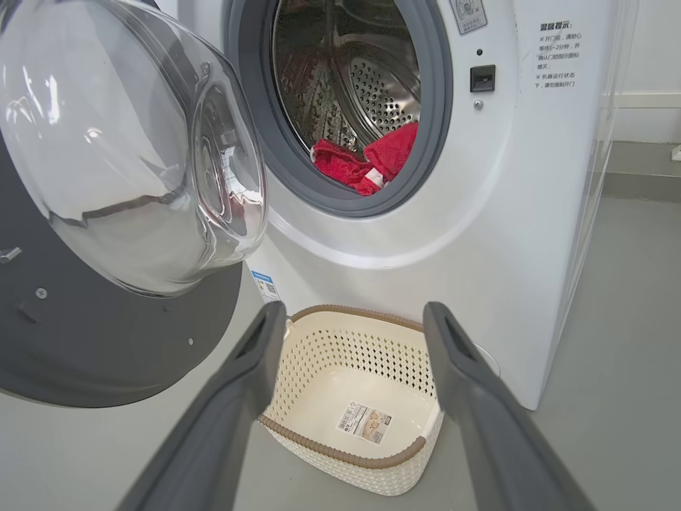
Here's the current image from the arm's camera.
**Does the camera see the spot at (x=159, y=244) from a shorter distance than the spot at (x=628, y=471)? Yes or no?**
Yes.

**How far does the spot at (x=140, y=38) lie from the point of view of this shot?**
27.9 cm.

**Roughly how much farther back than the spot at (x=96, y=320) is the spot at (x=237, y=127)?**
11.4 cm.

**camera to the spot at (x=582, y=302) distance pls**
65.7 cm.

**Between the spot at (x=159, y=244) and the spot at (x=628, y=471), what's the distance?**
59.8 cm.

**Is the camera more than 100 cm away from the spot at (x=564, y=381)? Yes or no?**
No.

